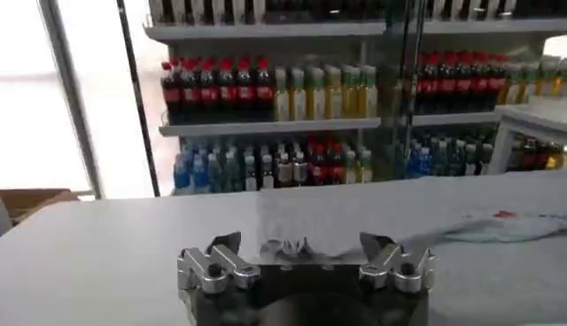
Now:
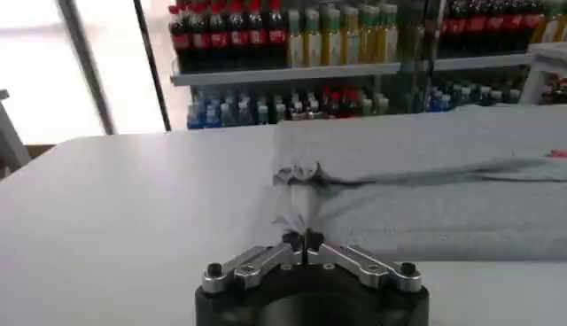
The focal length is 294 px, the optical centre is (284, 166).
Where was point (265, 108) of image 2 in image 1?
[252, 158]
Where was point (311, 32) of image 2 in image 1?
[296, 89]
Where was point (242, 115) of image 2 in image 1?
[229, 165]
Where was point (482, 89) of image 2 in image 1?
[457, 142]
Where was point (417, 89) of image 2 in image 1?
[398, 141]
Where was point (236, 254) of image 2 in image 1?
out of view
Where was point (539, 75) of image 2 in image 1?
[506, 133]
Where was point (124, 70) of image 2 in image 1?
[113, 117]
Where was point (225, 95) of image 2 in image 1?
[213, 144]
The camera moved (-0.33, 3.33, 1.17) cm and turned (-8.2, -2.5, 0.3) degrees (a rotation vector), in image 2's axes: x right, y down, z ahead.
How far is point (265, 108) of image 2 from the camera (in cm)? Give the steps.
Match in image 1: (252, 158)
Lens distortion: small
With the camera's turn undone = (252, 158) rotated by (8.2, 2.5, -0.3) degrees = (264, 116)
Shift in y = 116 - 108 = 8 px, too small to triangulate
Depth by eye: about 120.6 cm
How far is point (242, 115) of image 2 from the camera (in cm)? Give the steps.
Match in image 1: (229, 165)
Lens distortion: small
With the camera's turn undone = (229, 165) rotated by (8.2, 2.5, -0.3) degrees = (242, 123)
Shift in y = 123 - 115 = 8 px, too small to triangulate
Depth by eye: about 119.9 cm
